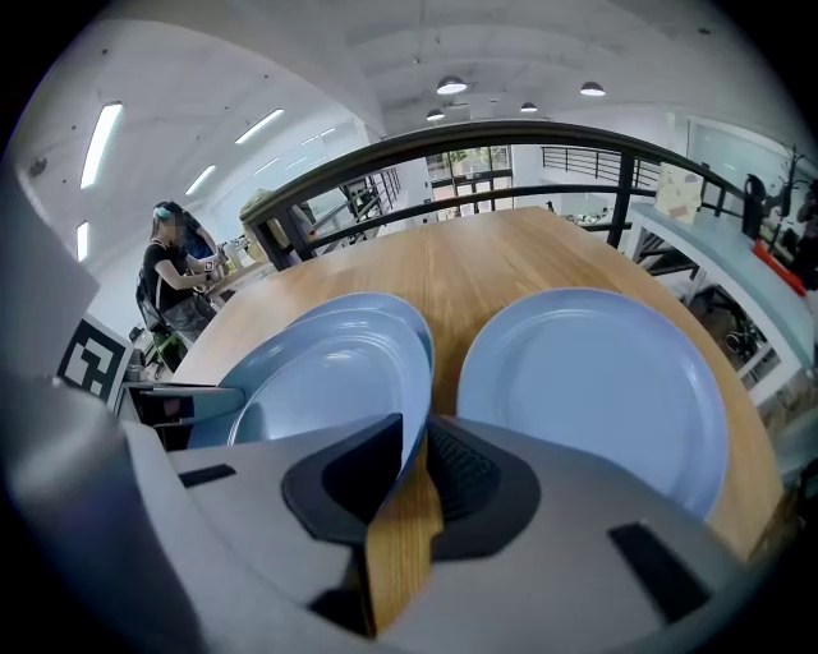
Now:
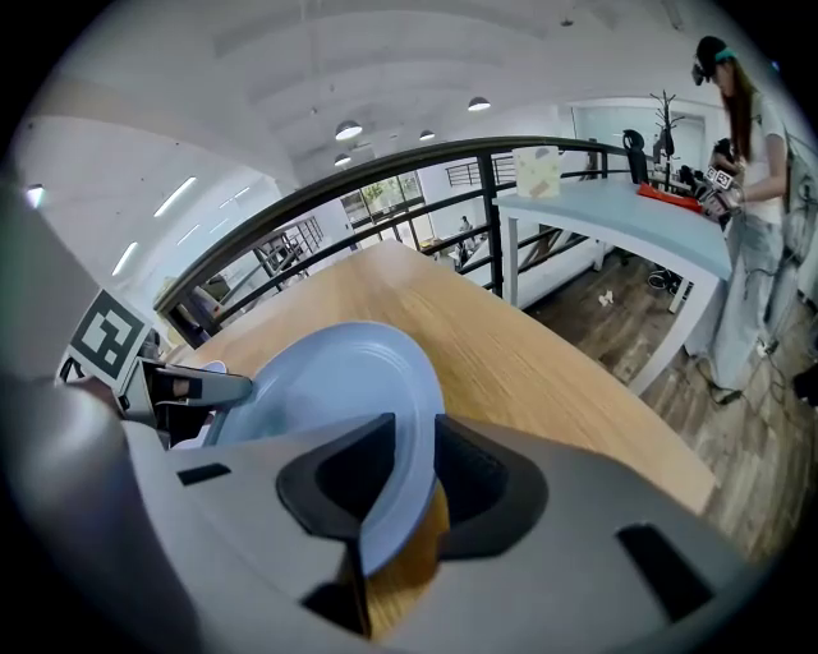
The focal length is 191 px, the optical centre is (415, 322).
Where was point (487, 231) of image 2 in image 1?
[608, 231]
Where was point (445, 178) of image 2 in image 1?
[539, 156]
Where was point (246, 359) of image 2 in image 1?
[394, 291]
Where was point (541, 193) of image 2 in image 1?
[679, 216]
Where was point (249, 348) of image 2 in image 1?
[394, 278]
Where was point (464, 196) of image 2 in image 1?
[602, 187]
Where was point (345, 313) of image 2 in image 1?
[547, 273]
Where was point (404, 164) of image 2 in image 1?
[562, 136]
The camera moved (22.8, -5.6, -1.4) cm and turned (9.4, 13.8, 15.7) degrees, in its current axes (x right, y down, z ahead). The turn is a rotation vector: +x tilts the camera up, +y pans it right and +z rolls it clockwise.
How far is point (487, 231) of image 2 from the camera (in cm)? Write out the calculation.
Match in image 1: (608, 231)
Lens distortion: too large to triangulate
Depth by eye ~ 87.7 cm
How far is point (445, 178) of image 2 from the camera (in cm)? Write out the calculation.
Match in image 1: (539, 156)
Lens distortion: too large to triangulate
Depth by eye ~ 582.3 cm
